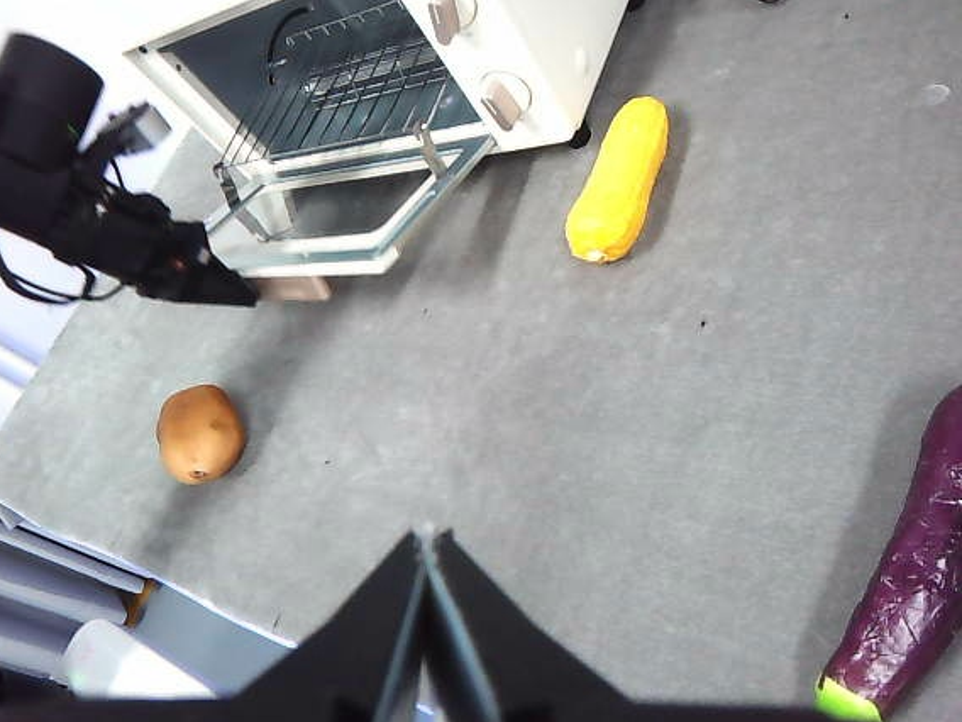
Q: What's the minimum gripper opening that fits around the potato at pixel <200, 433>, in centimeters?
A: 6.5 cm, roughly.
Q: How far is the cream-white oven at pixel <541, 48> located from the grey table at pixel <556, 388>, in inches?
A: Just about 8.6 in.
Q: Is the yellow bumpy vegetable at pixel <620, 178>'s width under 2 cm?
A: no
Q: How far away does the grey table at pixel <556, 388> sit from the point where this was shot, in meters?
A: Close to 0.475 m.
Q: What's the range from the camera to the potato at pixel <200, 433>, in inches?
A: Approximately 22.6 in.
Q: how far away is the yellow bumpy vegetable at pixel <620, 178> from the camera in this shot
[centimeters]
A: I'd say 48.1 cm.
